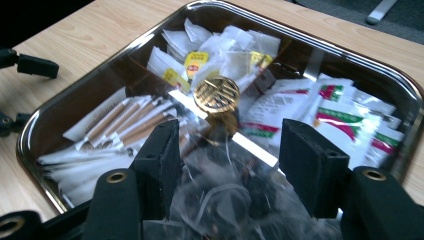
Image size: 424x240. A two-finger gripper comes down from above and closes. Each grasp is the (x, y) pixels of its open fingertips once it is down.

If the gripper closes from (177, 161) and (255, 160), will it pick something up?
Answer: No

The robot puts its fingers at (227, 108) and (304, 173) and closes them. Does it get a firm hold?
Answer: No

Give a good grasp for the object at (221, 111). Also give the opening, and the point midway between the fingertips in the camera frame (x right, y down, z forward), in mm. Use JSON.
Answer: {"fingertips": [[183, 115], [251, 112]], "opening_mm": 55, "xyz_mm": [5, -5, 176]}

